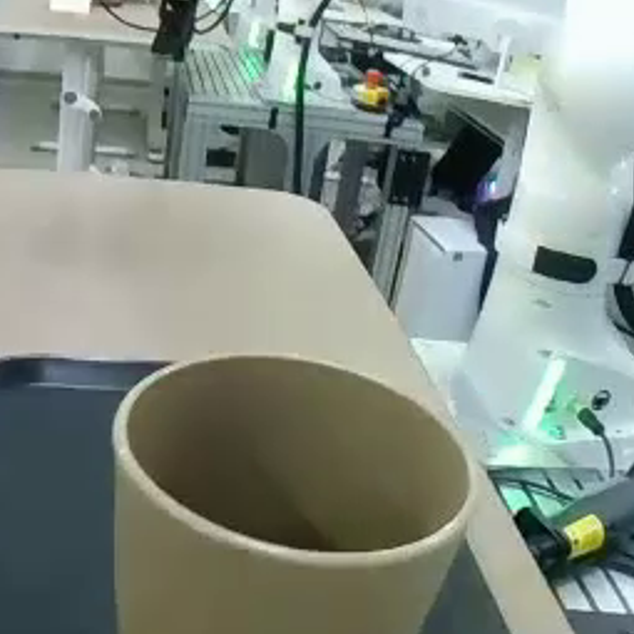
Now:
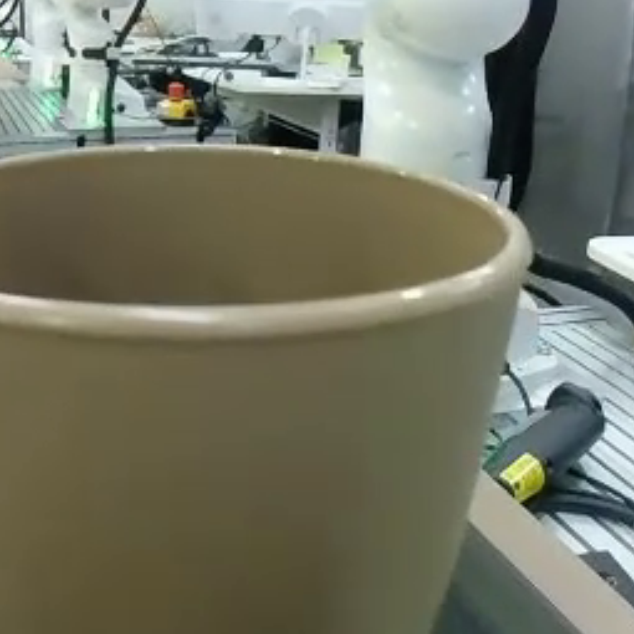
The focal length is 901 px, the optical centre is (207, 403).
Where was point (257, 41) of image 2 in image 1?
[459, 39]
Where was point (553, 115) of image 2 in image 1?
out of view
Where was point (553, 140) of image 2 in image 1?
out of view
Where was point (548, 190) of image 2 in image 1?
out of view
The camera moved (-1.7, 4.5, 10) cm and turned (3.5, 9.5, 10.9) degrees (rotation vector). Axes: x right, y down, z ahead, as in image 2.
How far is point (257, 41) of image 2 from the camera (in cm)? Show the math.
Match in image 1: (459, 39)
Lens distortion: too large to triangulate
Estimated depth ≈ 230.0 cm
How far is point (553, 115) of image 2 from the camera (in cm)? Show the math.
Match in image 1: out of view, so can't triangulate
Estimated depth ≈ 346.2 cm
